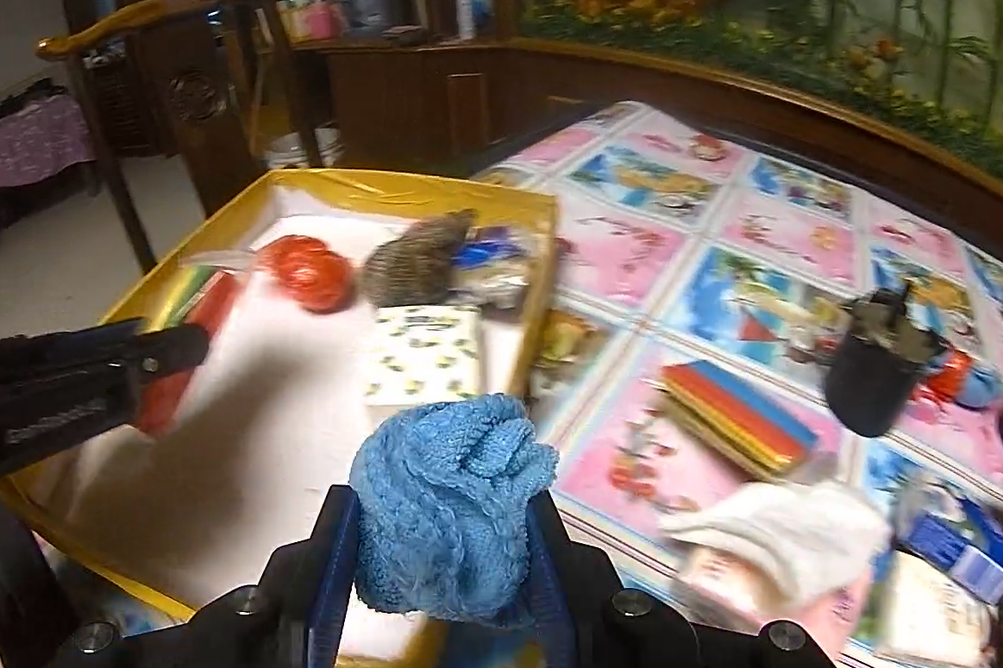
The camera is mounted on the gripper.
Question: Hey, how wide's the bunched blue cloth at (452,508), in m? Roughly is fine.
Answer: I'd put it at 0.04 m.

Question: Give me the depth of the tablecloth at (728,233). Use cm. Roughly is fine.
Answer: It's roughly 39 cm from the lens.

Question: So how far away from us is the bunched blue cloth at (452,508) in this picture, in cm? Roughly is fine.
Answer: Approximately 10 cm.

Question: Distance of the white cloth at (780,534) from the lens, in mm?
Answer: The white cloth at (780,534) sits about 151 mm away.

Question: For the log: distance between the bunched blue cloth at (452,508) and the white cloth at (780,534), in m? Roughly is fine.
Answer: Close to 0.13 m.

